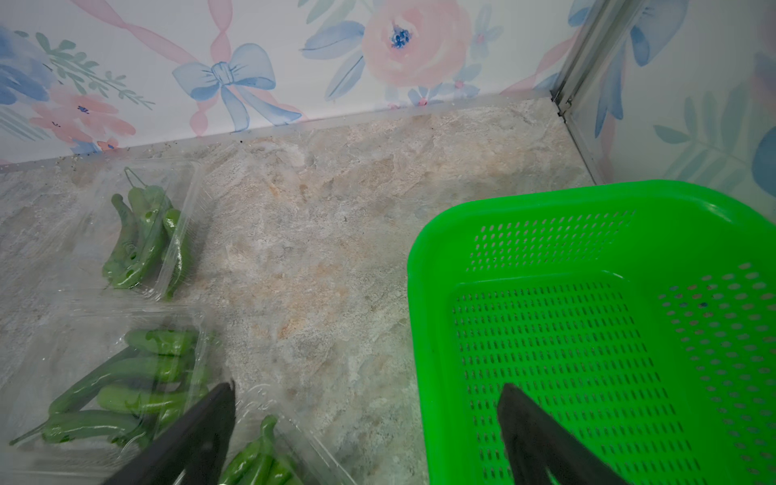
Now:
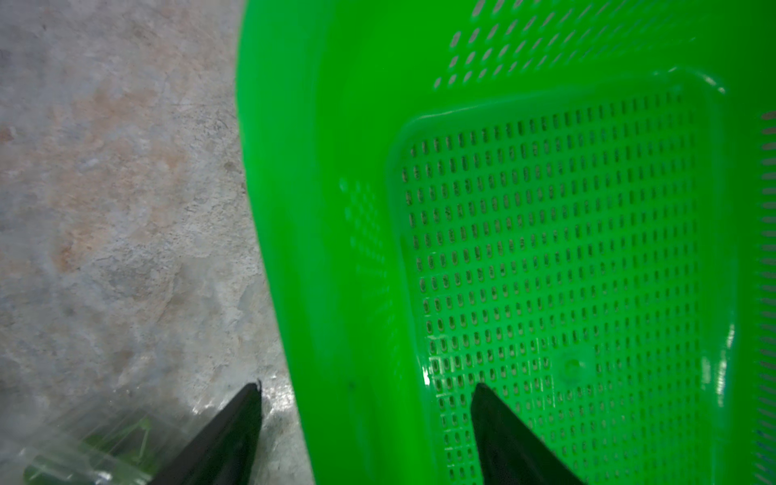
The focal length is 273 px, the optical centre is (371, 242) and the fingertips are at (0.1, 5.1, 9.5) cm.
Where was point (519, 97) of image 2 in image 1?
[511, 277]
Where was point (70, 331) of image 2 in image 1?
[271, 371]
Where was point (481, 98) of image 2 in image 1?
[490, 276]
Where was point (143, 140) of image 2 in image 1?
[332, 282]
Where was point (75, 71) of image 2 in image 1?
[314, 255]
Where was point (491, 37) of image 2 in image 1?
[493, 253]
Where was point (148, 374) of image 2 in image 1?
[301, 407]
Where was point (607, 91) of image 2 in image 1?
[561, 276]
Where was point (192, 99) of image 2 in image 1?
[356, 268]
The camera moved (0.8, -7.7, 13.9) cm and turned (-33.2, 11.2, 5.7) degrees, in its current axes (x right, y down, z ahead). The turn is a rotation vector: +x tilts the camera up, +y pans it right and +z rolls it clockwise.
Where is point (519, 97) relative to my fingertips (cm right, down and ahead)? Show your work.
Match in image 1: (511, 277)
Lens distortion: small
With the camera's turn undone = (511, 277) rotated by (33.2, -11.2, -5.7) degrees = (454, 100)
Shift in x = 454 - 519 = -65 px
Pixels from centre = 454 - 371 = 83 px
Depth = (focal length * move right - pixels from centre * move ahead) / shift = (273 * 0.8 - 83 * 13.9) / (-65) = (218.4 - 1153.7) / (-65) = -935.3 / (-65) = 14.4 cm
Right of the camera ≈ 7.9 cm
Down from the camera ≈ -7.1 cm
From the fingertips = (right, down, depth) - fingertips = (7.9, -7.1, 14.4) - (0.1, 5.1, 9.5) = (7.8, -12.2, 4.9) cm
Between the fingers? no
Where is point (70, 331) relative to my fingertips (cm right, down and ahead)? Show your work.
Match in image 1: (271, 371)
Lens distortion: small
With the camera's turn undone = (271, 371) rotated by (33.2, -11.2, -5.7) degrees = (224, 219)
Shift in x = 224 - 70 = 154 px
Pixels from centre = 224 - 371 = -147 px
Depth = (focal length * move right - pixels from centre * move ahead) / shift = (273 * 0.8 - (-147) * 13.9) / 154 = (218.4 - (-2043.3)) / 154 = 2261.7 / 154 = 14.7 cm
Right of the camera ≈ -16.3 cm
Down from the camera ≈ 4.5 cm
From the fingertips = (right, down, depth) - fingertips = (-16.3, 4.5, 14.7) - (0.1, 5.1, 9.5) = (-16.4, -0.6, 5.2) cm
Between the fingers? no
